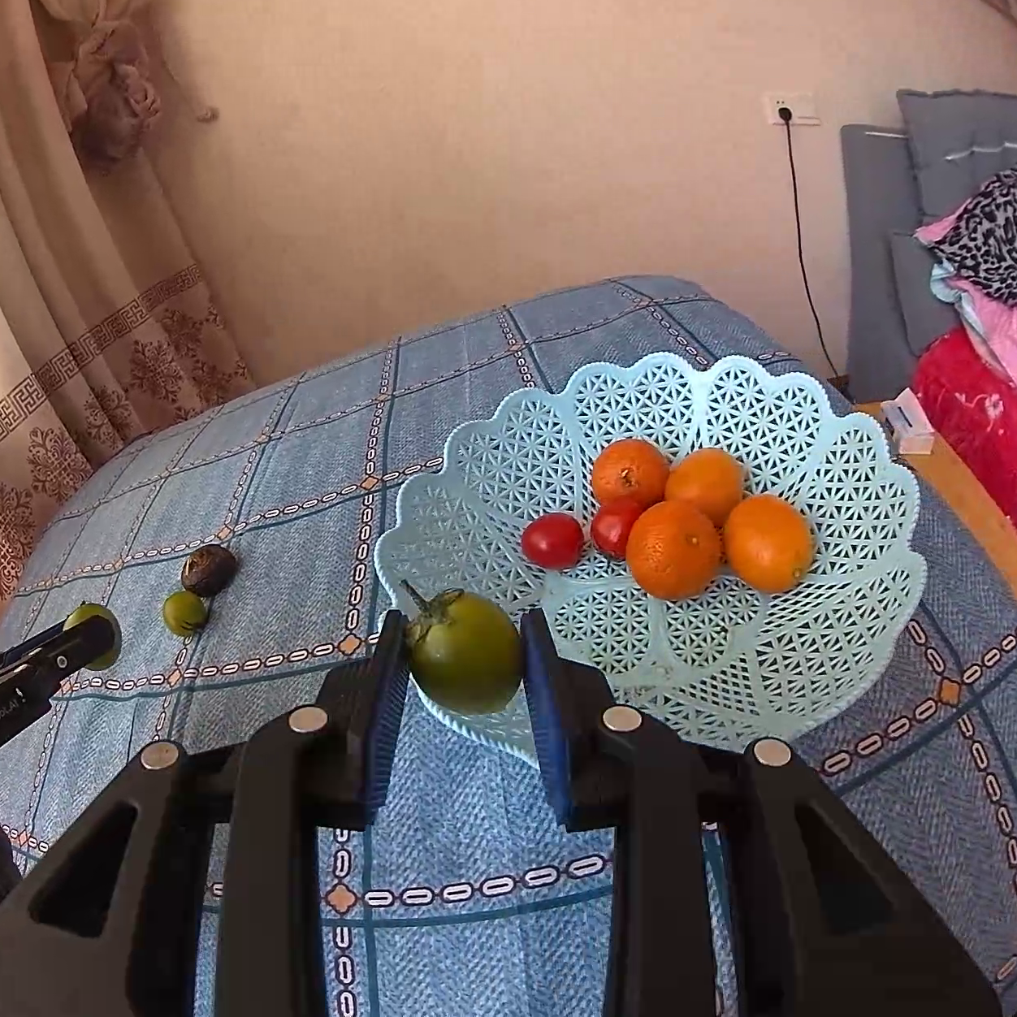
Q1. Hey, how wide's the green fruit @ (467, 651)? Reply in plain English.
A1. 2.5cm or so.

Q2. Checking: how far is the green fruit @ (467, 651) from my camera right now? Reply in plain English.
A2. Looks like 10.6cm.

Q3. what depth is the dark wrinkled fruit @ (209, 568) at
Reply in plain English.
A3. The depth is 29.9cm.

